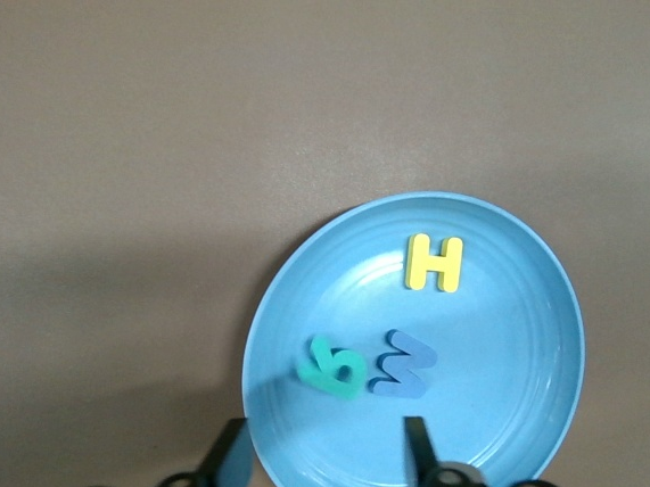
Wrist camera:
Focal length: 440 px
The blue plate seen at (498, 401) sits 273 mm from the camera.
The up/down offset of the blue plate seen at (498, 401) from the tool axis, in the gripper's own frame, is 31 mm down.
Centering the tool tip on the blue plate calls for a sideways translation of 100 mm to the right.
